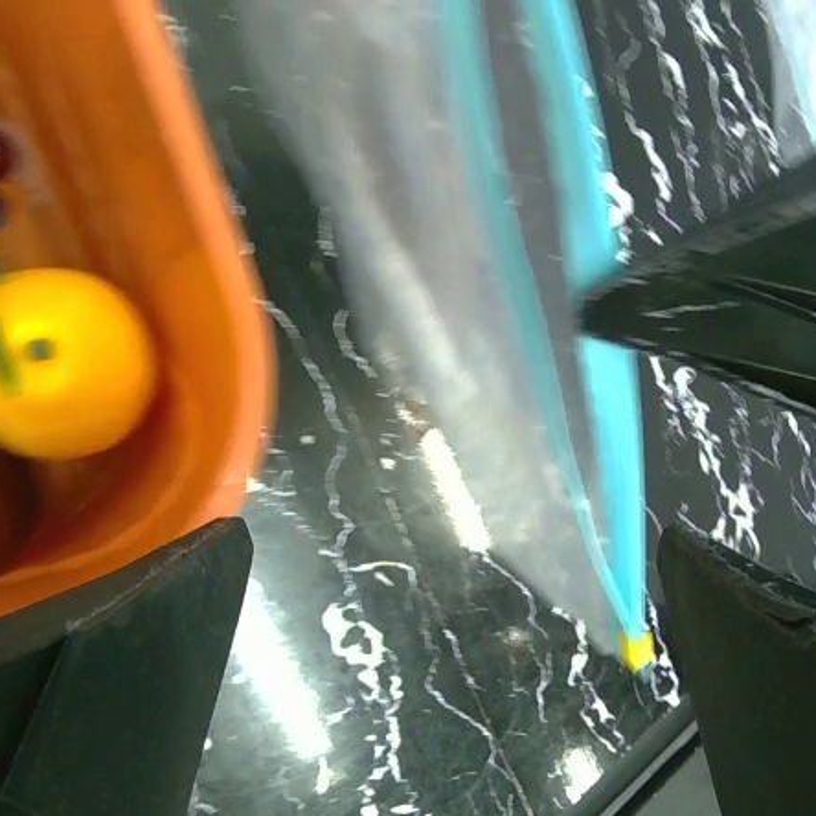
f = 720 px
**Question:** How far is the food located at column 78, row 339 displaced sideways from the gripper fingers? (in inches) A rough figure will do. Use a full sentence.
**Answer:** Centering the tool tip on the food located at column 78, row 339 calls for a sideways translation of 5 in to the left.

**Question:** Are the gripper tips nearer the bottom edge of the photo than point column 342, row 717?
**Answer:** Nope.

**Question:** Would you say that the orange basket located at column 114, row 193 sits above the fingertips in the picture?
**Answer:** Yep.

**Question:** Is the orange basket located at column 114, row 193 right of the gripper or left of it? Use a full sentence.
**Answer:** In this image, the orange basket located at column 114, row 193 sits on the gripper's left.

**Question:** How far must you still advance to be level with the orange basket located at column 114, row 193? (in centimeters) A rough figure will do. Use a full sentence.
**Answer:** The orange basket located at column 114, row 193 lies ahead of the gripper tips, along the gripper axis, by 15 cm.

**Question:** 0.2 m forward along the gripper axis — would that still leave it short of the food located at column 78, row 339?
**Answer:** Nope

